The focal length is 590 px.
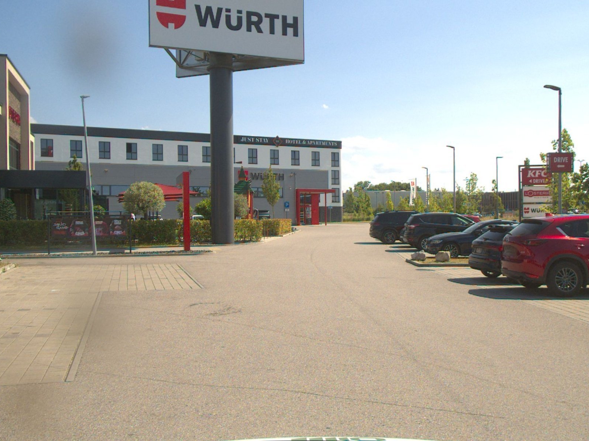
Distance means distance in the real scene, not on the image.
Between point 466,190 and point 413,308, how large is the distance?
49.0 meters

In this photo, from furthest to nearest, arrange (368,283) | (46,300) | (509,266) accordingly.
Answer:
(368,283), (509,266), (46,300)

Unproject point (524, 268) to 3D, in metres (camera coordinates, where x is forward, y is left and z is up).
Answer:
(12.31, -4.79, -0.95)

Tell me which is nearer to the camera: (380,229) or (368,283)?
(368,283)

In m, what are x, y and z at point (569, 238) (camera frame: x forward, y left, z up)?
(12.10, -5.65, -0.36)

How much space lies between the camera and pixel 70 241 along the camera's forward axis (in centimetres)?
2451

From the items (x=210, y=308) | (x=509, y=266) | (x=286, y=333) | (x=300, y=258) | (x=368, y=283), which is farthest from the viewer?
(x=300, y=258)

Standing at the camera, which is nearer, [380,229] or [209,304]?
[209,304]

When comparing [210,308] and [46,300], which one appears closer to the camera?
[210,308]

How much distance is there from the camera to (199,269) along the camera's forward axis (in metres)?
18.1

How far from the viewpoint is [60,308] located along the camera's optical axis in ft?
34.5

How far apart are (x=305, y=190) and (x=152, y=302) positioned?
63191mm

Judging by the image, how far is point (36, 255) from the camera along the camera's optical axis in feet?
76.8

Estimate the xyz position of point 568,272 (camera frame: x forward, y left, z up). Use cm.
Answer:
(1210, -564, -101)

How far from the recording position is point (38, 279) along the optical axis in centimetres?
1554

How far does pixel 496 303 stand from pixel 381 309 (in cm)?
234

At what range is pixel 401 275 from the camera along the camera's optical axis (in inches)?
634

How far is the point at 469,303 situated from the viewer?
36.1ft

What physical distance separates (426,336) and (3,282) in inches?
433

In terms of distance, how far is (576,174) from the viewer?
83.0ft

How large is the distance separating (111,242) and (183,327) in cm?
2278

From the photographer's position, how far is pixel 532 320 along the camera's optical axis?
30.0ft

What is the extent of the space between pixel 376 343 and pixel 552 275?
616 centimetres
